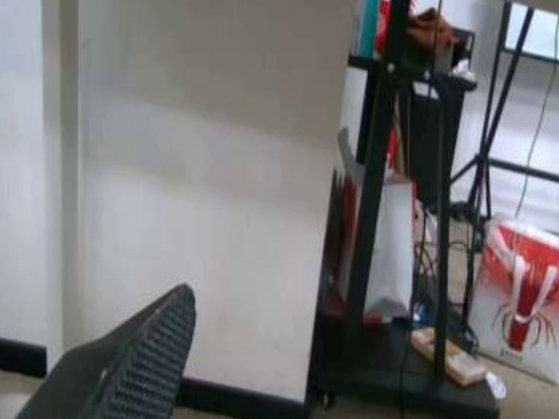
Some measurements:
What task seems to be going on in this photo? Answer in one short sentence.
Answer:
No clear task is visible, as the gripper just seems to be moving or waiting near a white wall or panel.
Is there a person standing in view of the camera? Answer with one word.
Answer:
No
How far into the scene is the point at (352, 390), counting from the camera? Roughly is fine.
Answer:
98 centimetres.
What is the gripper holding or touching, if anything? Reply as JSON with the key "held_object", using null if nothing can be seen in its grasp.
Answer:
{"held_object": null}
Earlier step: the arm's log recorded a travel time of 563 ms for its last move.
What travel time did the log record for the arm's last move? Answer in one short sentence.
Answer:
The log recorded a travel time of 563 ms.
